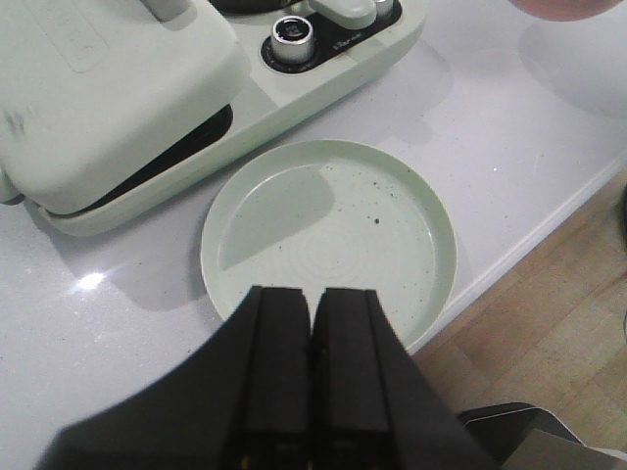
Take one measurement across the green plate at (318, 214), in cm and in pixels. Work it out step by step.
Real size: about 18.4 cm
Opposite edges: (207, 216), (455, 257)
Apparent size = sqrt((455 - 207)^2 + (257 - 216)^2) = 251 px
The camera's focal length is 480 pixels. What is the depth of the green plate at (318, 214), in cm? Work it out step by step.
Depth = focal length * real size / apparent size = 480 * 18.4 / 251 = 35.2 cm
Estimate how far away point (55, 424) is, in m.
0.31
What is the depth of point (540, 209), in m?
0.39
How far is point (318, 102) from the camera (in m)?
0.39
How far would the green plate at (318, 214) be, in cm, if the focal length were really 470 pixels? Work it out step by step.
Depth = focal length * real size / apparent size = 470 * 18.4 / 251 = 34.5 cm
